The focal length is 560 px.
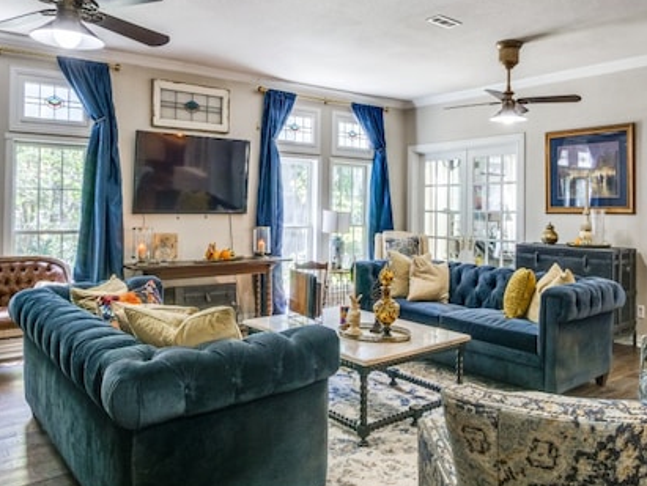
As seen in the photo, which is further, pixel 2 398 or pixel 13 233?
pixel 13 233

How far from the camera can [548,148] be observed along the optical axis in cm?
591

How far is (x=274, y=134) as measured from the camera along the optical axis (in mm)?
6343

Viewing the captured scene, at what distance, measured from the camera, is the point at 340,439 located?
3226mm

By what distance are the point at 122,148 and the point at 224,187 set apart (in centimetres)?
111

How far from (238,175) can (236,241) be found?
739 millimetres

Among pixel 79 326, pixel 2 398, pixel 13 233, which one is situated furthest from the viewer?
pixel 13 233

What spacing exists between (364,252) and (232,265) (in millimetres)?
2309

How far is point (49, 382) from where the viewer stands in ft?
9.57

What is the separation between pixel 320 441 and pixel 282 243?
4.33 m

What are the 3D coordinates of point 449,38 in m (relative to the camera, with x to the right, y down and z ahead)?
(1.08, -1.75, 4.58)

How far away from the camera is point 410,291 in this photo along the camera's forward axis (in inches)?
196

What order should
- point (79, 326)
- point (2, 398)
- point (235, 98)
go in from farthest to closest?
point (235, 98), point (2, 398), point (79, 326)

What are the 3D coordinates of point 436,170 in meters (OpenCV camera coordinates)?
(1.55, -0.99, 7.45)

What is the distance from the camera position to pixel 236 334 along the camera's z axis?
2377 millimetres

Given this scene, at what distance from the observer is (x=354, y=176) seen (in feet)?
24.1

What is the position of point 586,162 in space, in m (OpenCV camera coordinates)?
(2.73, -0.84, 5.60)

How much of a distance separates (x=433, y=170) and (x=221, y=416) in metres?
5.93

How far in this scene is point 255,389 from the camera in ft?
7.00

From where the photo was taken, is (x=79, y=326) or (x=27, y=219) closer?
(x=79, y=326)

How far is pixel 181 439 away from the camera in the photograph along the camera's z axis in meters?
2.02

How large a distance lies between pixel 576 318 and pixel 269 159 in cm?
376

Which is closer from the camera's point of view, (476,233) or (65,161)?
(65,161)
